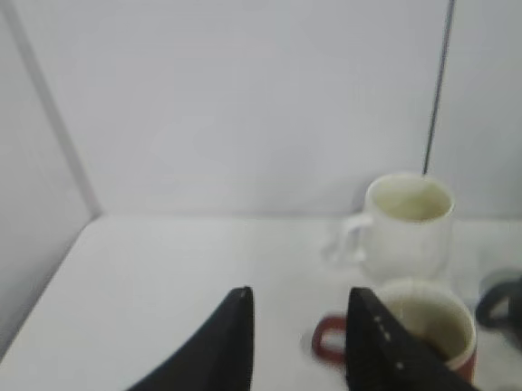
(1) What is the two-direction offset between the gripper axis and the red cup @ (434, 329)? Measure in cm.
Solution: 10.9 cm right and 14.3 cm down.
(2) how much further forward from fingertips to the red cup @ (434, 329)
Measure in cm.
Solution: 19.4 cm.
